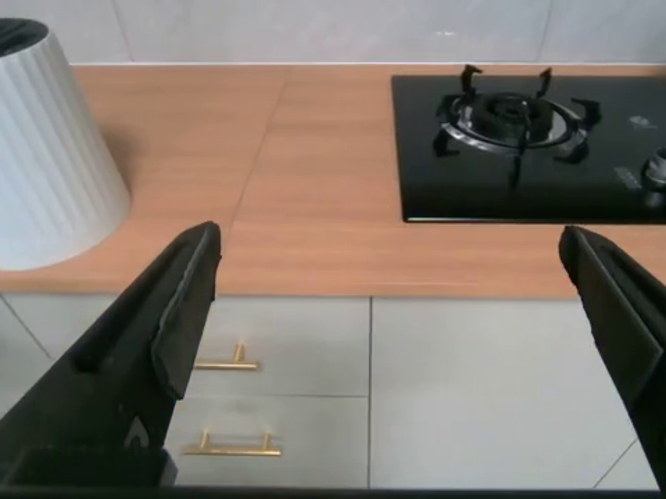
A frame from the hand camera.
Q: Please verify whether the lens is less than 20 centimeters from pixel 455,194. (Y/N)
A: N
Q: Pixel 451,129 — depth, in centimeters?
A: Roughly 63.9 centimeters.
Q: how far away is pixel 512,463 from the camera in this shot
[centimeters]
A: That's 74.0 centimeters.
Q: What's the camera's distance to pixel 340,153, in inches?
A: The camera is 23.9 inches from pixel 340,153.
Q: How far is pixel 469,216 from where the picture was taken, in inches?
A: I'd say 19.7 inches.
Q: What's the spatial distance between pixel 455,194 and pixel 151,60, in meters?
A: Straight line: 0.740 meters.
